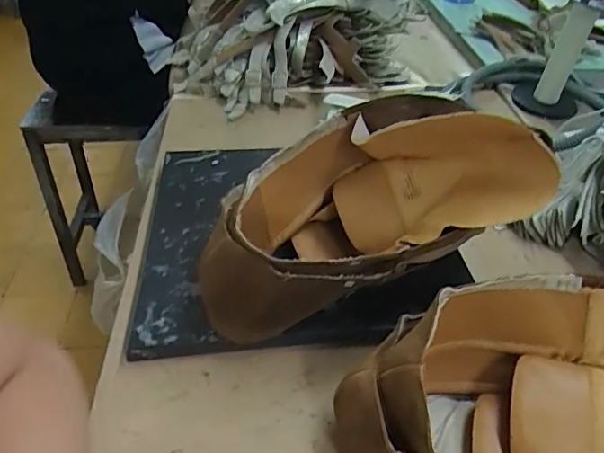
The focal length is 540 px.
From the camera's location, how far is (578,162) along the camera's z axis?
24.65 inches

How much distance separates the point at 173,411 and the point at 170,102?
20.90 inches

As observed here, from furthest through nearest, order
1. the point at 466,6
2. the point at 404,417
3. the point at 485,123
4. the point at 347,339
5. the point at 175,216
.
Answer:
the point at 466,6 > the point at 175,216 > the point at 347,339 > the point at 485,123 > the point at 404,417

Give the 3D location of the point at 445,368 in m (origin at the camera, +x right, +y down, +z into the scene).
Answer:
(0.110, 0.108, 0.410)

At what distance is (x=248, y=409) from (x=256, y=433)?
0.021m

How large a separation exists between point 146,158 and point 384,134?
51.1cm

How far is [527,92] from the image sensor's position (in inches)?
33.10

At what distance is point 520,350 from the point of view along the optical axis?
39.2 cm

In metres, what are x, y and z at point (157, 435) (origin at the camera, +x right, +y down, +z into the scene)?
(-0.106, 0.154, 0.396)

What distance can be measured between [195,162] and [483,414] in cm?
43.3

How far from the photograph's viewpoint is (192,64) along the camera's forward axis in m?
0.859

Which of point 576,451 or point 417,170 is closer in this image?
point 576,451

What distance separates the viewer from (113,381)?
0.425m

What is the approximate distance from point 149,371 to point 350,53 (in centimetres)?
60.2

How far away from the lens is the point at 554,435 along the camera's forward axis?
350mm

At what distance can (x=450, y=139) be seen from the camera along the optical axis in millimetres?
424

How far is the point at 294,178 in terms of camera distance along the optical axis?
48.9 centimetres

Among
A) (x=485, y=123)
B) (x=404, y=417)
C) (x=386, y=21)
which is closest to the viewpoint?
(x=404, y=417)

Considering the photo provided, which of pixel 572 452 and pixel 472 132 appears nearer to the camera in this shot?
pixel 572 452

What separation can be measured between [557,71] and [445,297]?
577mm

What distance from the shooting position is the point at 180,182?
0.620 metres

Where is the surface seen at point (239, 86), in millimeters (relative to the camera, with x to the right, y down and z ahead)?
(-94, -210, 803)
